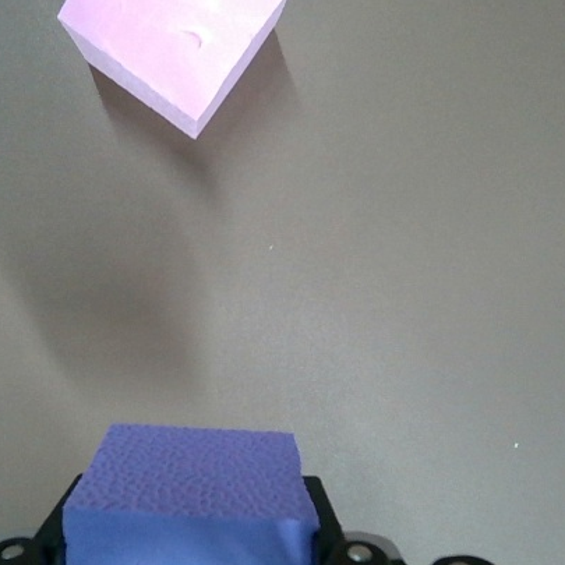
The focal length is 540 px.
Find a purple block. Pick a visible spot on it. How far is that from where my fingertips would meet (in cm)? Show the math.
Where the fingertips would meet: pixel (197, 521), depth ≈ 16.4 cm
Purple block: pixel (187, 535), depth ≈ 12.3 cm
Ahead = object depth - fingertip depth = 12.3 - 16.4 = -4.1 cm
Right of the fingertips ≈ 0.0 cm
Down from the fingertips ≈ -1.2 cm
Distance = √(ahead² + right² + down²) = √((-4.1)² + 0.0² + (-1.2)²) = 4.3 cm
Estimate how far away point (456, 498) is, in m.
0.30
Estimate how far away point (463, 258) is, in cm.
27.3
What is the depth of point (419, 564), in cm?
31.1
